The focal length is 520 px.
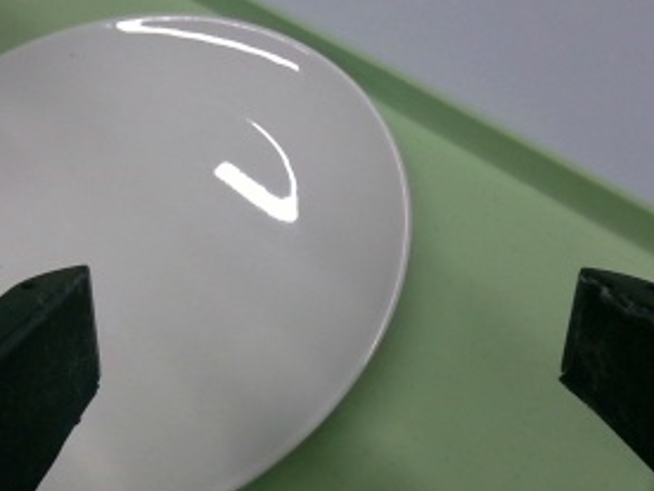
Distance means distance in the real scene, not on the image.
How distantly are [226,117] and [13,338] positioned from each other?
160 mm

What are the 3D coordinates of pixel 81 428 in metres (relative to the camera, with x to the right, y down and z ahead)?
(-0.072, 0.054, 0.145)

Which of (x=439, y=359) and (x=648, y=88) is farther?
(x=648, y=88)

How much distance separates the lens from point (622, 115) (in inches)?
8.39

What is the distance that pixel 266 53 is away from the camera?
21.5 cm

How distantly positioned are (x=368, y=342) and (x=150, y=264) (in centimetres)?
7.9

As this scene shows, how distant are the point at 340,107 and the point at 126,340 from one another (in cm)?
11.8

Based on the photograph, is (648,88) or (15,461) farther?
(648,88)

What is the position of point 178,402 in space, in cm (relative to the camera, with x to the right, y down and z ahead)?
(-4.4, 4.7, 14.9)

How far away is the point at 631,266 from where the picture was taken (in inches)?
6.74

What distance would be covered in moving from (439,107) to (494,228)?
0.053 metres

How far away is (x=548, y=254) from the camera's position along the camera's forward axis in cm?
17.4

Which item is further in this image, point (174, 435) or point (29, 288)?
point (174, 435)

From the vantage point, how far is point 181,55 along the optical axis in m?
0.223

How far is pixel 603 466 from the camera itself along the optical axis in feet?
0.461

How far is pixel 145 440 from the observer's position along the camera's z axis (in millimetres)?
144

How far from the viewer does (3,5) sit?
0.258 metres
